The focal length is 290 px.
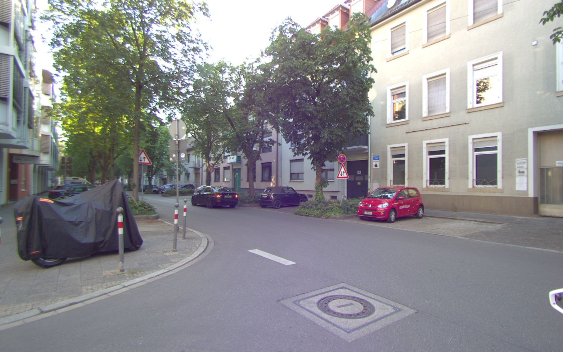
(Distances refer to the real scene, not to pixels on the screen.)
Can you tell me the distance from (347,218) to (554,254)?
7270 millimetres

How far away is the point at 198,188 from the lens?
29477 millimetres

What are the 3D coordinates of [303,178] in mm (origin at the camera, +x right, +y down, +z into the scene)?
(1737, 58, 25346)

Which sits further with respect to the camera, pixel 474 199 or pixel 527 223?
pixel 474 199

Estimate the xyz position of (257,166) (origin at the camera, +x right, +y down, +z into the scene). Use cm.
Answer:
(-293, -120, 3180)

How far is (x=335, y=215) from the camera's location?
13506 millimetres

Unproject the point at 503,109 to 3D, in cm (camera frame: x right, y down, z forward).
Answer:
(1044, -313, 1369)

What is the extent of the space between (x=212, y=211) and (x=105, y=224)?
373 inches

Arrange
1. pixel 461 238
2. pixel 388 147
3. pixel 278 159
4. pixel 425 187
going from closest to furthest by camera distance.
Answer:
1. pixel 461 238
2. pixel 425 187
3. pixel 388 147
4. pixel 278 159

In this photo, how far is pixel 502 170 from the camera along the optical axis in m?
13.7

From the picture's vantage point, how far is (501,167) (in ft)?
45.0

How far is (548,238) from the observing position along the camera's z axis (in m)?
8.28

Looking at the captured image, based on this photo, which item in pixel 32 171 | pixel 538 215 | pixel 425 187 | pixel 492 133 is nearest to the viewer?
pixel 538 215

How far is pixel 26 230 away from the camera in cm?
483

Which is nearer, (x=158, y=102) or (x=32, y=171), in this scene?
(x=158, y=102)

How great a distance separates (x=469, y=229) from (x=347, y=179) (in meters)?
12.8

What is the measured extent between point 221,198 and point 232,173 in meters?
19.4

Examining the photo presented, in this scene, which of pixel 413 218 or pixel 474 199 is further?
pixel 474 199

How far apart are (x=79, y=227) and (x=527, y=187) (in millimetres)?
16625

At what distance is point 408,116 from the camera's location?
17.6 meters

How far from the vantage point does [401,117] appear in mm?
18180

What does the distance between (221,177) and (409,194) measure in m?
29.9

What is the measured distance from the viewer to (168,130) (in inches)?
355
